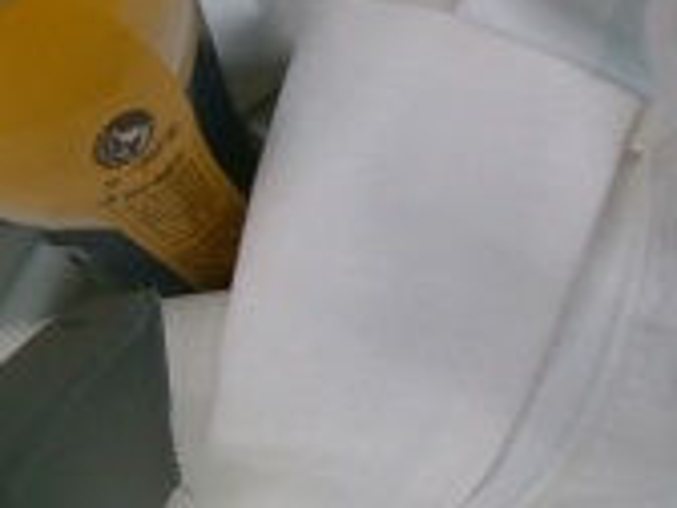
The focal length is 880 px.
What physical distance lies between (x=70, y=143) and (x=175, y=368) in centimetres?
5.5

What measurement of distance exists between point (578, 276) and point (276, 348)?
5.7 cm

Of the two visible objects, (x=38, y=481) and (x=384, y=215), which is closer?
(x=38, y=481)

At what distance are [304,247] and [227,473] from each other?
0.044 m

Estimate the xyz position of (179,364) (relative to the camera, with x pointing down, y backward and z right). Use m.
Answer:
(0.022, -0.178, -0.031)

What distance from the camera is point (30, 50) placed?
0.132 meters

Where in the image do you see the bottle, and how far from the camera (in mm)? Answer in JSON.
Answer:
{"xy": [2, 62], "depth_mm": 131}

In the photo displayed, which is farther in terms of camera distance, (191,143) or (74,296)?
(74,296)

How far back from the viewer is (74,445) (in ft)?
0.253

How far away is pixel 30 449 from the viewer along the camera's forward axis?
70 mm

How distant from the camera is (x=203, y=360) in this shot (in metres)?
0.176

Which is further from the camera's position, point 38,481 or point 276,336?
point 276,336

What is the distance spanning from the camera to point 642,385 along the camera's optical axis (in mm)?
139

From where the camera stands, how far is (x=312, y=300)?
16.3 centimetres

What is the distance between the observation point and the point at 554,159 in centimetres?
15.4

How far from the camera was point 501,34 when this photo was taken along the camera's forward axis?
0.545ft

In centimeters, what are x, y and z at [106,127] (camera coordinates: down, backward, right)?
(-2.0, -14.2, -3.6)

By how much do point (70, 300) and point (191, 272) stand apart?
56mm
